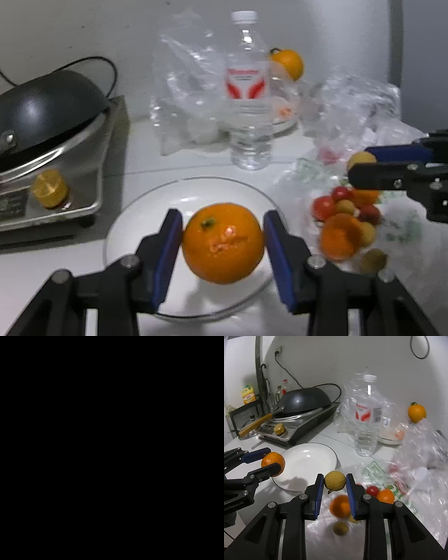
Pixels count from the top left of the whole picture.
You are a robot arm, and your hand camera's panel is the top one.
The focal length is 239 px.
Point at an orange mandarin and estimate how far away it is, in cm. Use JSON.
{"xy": [223, 243], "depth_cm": 10.3}
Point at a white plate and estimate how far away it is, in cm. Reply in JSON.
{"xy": [145, 213], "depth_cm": 25.7}
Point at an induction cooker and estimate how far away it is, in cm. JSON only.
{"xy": [87, 177], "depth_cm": 23.5}
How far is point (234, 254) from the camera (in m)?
0.101
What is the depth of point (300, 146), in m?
0.405
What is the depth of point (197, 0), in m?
0.513
